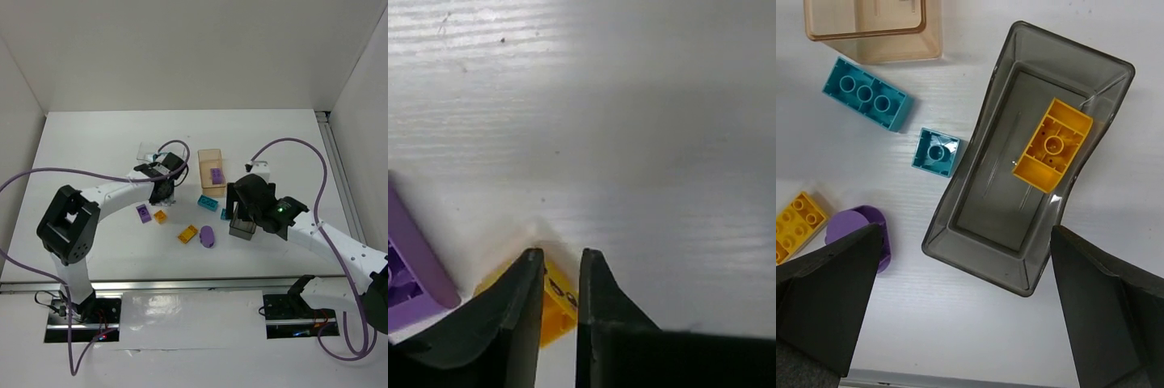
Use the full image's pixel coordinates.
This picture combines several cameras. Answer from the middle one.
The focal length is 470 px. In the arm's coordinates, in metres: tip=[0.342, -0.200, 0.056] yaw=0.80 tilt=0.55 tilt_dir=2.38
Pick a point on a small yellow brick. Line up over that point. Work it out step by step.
Small yellow brick: at (555, 303)
Where the gripper would land: (555, 216)
Gap right in the picture ≈ 0.000 m
Gap up in the picture ≈ -0.030 m
Picture right, in the arm's axes = (cos(yaw), sin(yaw)) = (cos(0.80), sin(0.80)) = (0.697, 0.717)
Picture up, in the arm's axes = (-sin(yaw), cos(yaw)) = (-0.717, 0.697)
Move = gap right · picture right + gap up · picture up = 0.000 · (0.697, 0.717) + (-0.030) · (-0.717, 0.697) = (0.022, -0.021) m
New position = tip + move = (0.342, -0.200) + (0.022, -0.021) = (0.364, -0.221) m
Distance to move = √(0.022² + (-0.021)²) = 0.030 m
Lined up before moving (within 0.02 m)? 0.030 ≥ 0.02, so no
